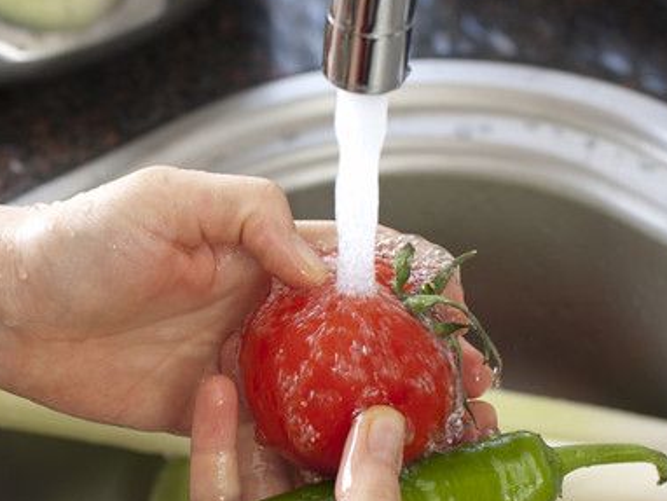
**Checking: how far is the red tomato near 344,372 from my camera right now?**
Approximately 82.6 cm.

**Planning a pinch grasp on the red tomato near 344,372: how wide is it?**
Approximately 6.9 cm.

